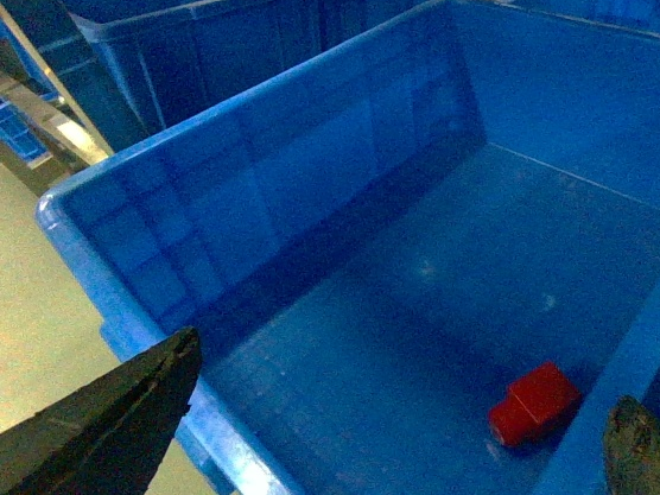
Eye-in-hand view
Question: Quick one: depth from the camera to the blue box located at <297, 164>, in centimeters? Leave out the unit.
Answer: 43.0

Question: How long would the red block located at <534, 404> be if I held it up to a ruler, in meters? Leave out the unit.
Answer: 0.063

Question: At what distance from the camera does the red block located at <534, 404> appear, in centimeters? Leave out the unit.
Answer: 31.1

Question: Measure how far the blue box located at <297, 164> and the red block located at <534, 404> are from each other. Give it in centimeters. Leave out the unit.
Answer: 27.4

